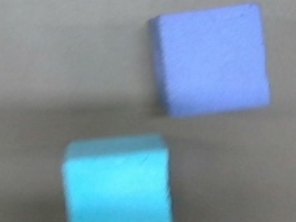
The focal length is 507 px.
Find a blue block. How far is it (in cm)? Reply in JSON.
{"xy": [117, 199], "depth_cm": 29.0}
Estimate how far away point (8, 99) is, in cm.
34.2
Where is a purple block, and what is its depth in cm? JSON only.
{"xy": [210, 59], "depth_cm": 28.6}
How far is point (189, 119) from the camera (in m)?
0.349
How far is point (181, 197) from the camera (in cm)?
35.2
